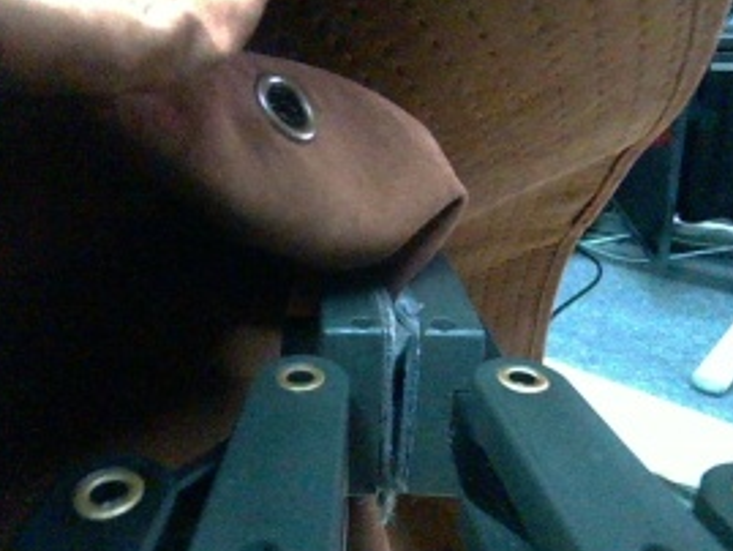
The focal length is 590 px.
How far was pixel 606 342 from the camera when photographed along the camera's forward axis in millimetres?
1601

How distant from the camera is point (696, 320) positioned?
5.382ft

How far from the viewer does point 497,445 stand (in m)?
0.068

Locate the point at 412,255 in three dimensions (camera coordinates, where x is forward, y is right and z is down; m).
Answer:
(0.101, 0.008, -0.004)

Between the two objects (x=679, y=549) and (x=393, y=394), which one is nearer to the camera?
(x=679, y=549)

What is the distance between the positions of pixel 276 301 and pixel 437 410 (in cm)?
3.2

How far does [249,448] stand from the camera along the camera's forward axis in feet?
0.203

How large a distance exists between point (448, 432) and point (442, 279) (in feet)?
0.086

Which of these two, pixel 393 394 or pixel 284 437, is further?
pixel 393 394

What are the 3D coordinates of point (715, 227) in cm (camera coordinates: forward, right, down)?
(195.6, 109.7, -15.3)

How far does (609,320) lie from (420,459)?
1.737 metres

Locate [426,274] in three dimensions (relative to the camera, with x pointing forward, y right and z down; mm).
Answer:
(104, 10, 0)

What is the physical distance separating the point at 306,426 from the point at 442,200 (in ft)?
0.171

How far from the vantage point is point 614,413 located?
0.513m

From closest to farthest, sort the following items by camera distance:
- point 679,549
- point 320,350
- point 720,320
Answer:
1. point 679,549
2. point 320,350
3. point 720,320

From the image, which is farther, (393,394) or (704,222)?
(704,222)

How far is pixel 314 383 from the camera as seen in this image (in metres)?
0.073

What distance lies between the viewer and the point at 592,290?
1.836 metres

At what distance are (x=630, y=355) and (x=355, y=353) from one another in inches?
63.30

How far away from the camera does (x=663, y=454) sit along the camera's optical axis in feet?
1.542

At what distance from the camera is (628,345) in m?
1.583

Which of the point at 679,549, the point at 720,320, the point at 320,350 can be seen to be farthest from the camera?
the point at 720,320

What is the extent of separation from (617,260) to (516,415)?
207.6cm
